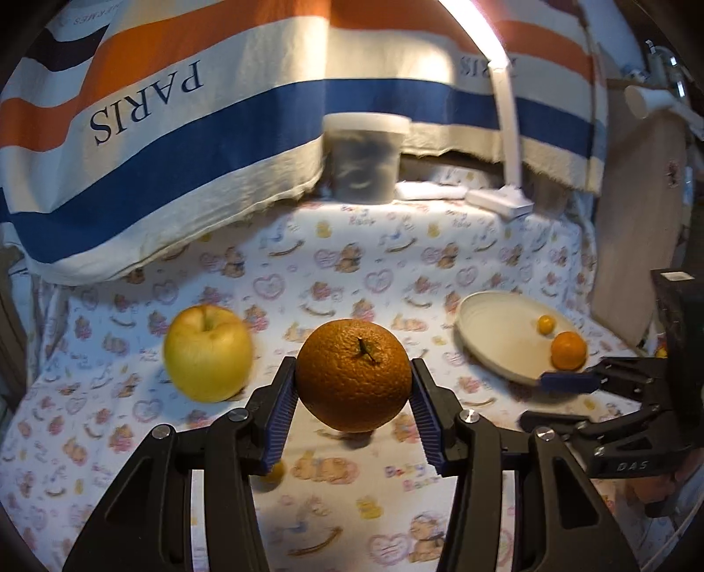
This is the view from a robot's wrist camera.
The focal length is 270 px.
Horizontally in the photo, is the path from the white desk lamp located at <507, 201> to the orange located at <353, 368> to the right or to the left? Left.
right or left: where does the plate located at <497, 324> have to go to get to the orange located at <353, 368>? Left.
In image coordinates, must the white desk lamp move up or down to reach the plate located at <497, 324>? Down.
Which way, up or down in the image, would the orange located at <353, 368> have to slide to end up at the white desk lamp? Up.
